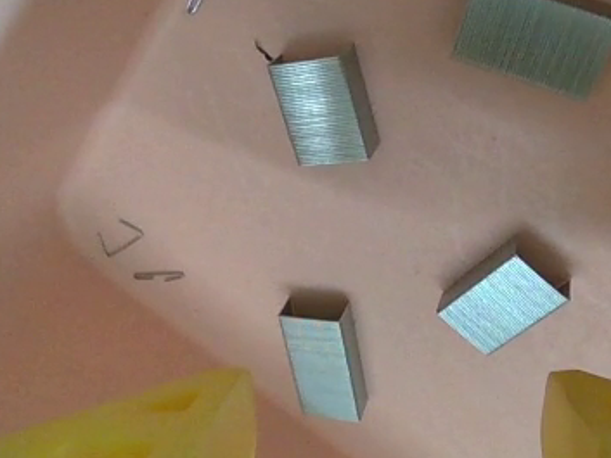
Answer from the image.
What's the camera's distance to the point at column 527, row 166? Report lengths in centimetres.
10.3 centimetres.

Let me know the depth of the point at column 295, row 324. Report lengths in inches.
5.3 inches.

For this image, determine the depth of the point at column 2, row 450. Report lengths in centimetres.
7.5 centimetres.

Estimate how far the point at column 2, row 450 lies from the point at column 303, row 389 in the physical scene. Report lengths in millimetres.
77 millimetres.

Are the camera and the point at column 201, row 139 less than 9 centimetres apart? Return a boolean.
False

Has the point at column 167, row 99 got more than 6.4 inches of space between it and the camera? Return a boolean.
False

